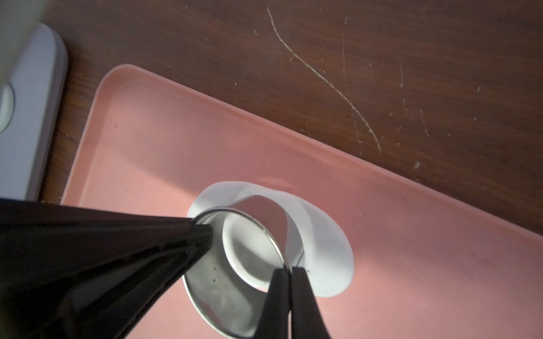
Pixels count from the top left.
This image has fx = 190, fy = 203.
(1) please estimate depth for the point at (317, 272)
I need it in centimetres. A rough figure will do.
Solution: 14 cm
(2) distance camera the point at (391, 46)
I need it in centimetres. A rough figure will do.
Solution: 14 cm
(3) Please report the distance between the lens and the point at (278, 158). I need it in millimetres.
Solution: 153 mm
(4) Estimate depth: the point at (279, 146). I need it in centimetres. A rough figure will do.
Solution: 15 cm
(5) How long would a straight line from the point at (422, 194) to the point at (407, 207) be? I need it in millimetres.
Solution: 12 mm
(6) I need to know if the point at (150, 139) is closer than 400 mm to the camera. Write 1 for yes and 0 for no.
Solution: 1
